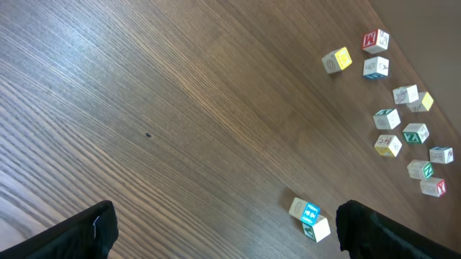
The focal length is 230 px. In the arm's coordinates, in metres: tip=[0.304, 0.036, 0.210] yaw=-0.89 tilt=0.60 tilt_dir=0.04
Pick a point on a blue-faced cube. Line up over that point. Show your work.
Blue-faced cube: at (377, 64)
Where the gripper would land: (163, 157)
Error right in the image ≈ 0.364 m
Error up in the image ≈ 0.157 m
Image right, in the arm's axes = (cos(yaw), sin(yaw)) = (cos(-0.89), sin(-0.89)) = (0.629, -0.777)
Image up, in the arm's axes = (-sin(yaw), cos(yaw)) = (0.777, 0.629)
Move = error right × image right + error up × image up = 0.364 × (0.629, -0.777) + 0.157 × (0.777, 0.629) = (0.351, -0.184) m
New position = tip + move = (0.304, 0.036) + (0.351, -0.184) = (0.655, -0.148) m
Distance to move = √(0.351² + (-0.184)²) = 0.396 m
Lined up before the move (within 0.02 m)? 0.396 ≥ 0.02, so no
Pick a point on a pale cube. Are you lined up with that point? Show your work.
Pale cube: at (387, 144)
Where the gripper would land: (163, 157)
Error right in the image ≈ 0.397 m
Error up in the image ≈ 0.012 m
Image right, in the arm's axes = (cos(yaw), sin(yaw)) = (cos(-0.89), sin(-0.89)) = (0.629, -0.777)
Image up, in the arm's axes = (-sin(yaw), cos(yaw)) = (0.777, 0.629)
Move = error right × image right + error up × image up = 0.397 × (0.629, -0.777) + 0.012 × (0.777, 0.629) = (0.259, -0.301) m
New position = tip + move = (0.304, 0.036) + (0.259, -0.301) = (0.563, -0.265) m
Distance to move = √(0.259² + (-0.301)²) = 0.397 m
Lined up (within 0.02 m)? 0.397 ≥ 0.02, so no
